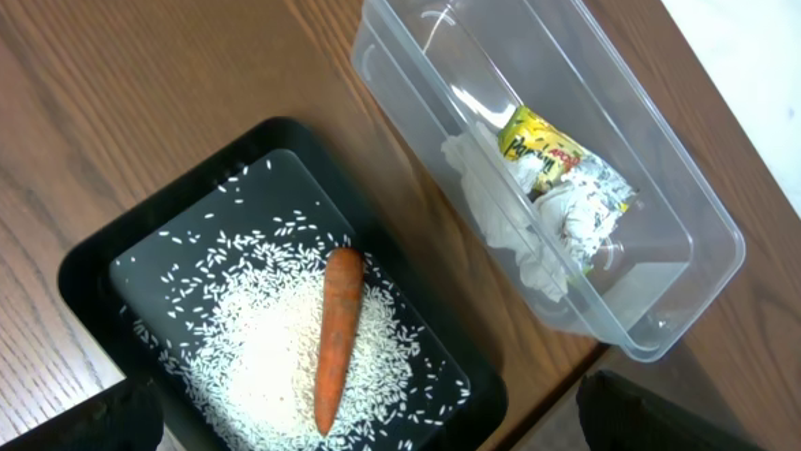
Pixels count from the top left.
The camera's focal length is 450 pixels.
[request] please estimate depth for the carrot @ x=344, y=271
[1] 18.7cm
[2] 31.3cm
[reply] 2
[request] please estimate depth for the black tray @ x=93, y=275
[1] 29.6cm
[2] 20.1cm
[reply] 1
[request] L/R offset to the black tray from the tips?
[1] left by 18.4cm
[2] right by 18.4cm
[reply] 1
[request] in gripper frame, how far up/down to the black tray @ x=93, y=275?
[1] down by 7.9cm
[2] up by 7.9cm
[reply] 1
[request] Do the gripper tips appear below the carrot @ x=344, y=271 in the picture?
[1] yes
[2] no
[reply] 1
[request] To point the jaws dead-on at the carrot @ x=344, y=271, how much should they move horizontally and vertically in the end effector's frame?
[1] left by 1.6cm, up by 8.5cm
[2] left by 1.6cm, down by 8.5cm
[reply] 2
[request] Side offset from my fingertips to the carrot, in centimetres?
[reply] Left by 1.6cm.
